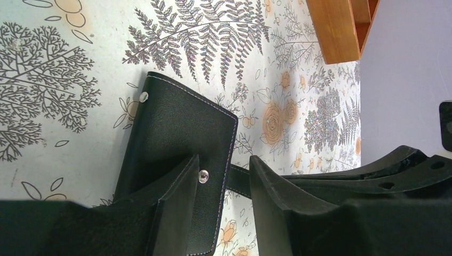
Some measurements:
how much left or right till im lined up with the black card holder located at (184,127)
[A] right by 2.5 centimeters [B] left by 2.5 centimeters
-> [B] left by 2.5 centimeters
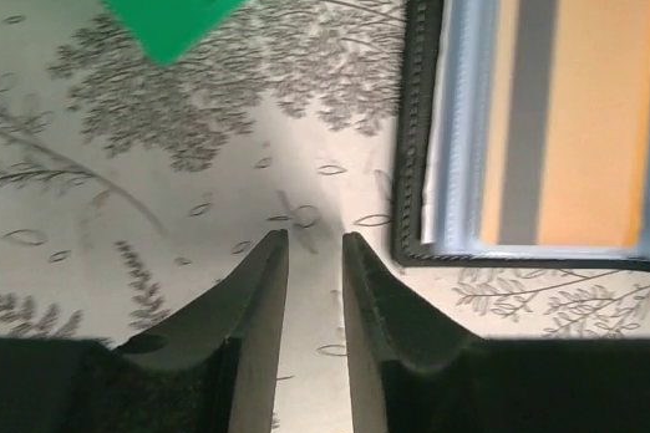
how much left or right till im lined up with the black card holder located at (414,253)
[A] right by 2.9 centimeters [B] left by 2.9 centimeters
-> [A] right by 2.9 centimeters
